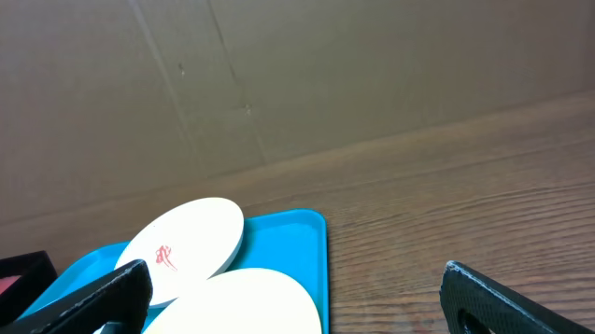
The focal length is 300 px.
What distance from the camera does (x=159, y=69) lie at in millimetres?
588

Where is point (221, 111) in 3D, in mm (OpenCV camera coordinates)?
(-153, -113, 612)

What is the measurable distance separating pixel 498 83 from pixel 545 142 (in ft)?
0.51

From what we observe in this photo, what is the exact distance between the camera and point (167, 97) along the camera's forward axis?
61.1 centimetres

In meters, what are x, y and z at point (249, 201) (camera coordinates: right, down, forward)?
(-0.082, 0.061, 0.525)

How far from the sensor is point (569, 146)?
0.41 m

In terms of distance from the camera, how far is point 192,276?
15.07 inches

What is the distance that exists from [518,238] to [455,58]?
34.7 cm

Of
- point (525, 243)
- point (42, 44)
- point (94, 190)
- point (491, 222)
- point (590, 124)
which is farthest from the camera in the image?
point (94, 190)

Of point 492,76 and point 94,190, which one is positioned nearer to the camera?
point 492,76

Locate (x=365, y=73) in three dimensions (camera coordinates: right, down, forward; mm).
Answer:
(124, -171, 553)

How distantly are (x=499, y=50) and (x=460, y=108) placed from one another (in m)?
0.11

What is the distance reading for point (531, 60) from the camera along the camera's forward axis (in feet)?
1.69

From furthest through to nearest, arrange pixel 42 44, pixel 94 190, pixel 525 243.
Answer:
pixel 94 190
pixel 42 44
pixel 525 243

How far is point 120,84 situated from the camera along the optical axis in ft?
2.00

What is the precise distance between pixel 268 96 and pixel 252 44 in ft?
0.32

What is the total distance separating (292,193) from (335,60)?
0.832 ft

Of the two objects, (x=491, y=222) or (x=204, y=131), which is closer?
(x=491, y=222)

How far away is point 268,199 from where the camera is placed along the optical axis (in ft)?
1.70

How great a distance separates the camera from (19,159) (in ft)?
2.34

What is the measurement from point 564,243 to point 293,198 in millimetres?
334

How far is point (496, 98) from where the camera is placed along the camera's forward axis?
548 mm
